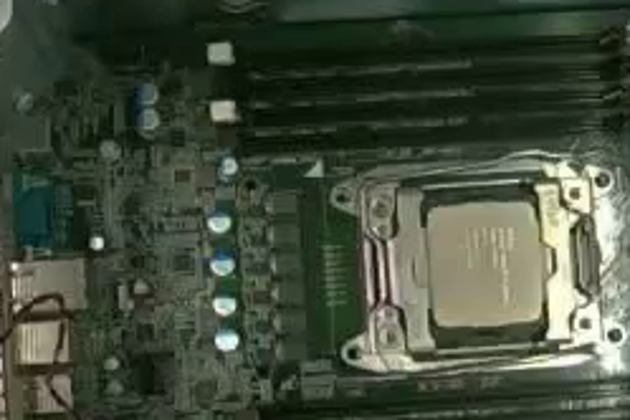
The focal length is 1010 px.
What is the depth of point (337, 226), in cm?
35.8
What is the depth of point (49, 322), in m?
0.328
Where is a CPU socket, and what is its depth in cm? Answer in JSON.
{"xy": [484, 249], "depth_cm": 35.2}
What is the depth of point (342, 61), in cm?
35.9
